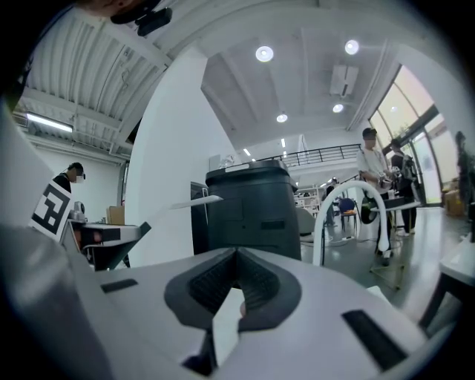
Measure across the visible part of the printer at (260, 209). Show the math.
Real span ~ 50.9 cm
Opposite edges: (207, 211), (296, 208)
Span in the image = sqrt((296 - 207)**2 + (211 - 208)**2) = 89 px
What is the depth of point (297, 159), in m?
5.276
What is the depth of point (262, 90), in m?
3.662
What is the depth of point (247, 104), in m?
4.328
